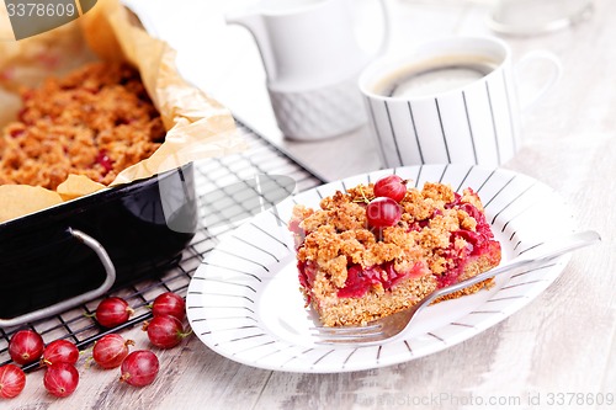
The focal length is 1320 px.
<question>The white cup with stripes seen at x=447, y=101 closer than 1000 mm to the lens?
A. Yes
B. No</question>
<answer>A. Yes</answer>
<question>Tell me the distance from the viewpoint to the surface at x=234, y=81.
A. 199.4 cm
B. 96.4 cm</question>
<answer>B. 96.4 cm</answer>
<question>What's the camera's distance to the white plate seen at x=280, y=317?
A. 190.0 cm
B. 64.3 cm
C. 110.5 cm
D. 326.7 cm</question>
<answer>B. 64.3 cm</answer>
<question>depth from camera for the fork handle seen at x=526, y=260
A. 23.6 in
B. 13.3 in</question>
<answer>A. 23.6 in</answer>
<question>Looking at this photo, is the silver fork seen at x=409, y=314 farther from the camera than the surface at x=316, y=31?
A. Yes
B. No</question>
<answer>B. No</answer>
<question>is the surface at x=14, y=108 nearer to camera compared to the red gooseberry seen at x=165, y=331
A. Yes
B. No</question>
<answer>B. No</answer>
